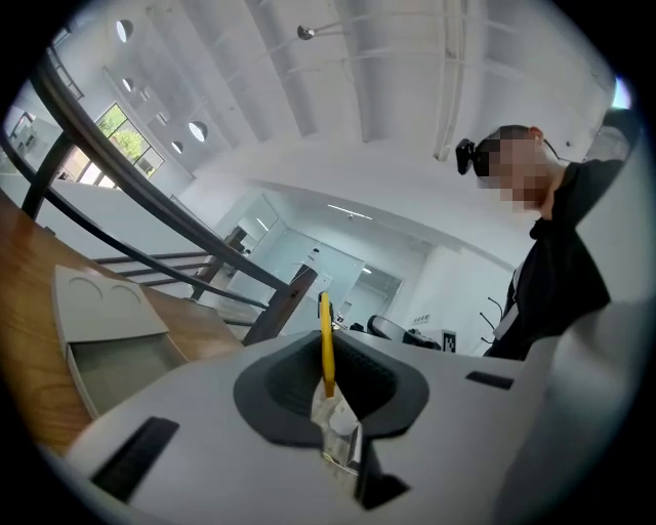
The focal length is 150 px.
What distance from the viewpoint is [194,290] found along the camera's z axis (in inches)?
64.68

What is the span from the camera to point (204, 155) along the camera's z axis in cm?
402.4

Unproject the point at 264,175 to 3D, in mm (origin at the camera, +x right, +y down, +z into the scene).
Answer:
(-1091, -1501, 2405)

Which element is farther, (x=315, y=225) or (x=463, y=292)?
(x=315, y=225)

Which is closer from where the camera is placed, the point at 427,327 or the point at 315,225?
the point at 427,327

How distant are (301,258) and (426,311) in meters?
2.923

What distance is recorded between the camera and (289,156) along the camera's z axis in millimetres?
2480

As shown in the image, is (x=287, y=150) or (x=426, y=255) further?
(x=426, y=255)

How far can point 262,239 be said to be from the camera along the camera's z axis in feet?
12.376

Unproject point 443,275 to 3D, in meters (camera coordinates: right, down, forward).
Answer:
(1.347, 0.160, 1.557)

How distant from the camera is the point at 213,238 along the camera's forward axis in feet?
1.858

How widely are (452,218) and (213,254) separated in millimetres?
1972

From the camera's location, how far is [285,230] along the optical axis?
4257 millimetres

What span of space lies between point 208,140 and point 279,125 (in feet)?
10.428

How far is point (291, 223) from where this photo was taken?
167.63 inches

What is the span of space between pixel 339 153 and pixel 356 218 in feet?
5.924

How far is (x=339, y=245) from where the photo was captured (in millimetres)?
3659
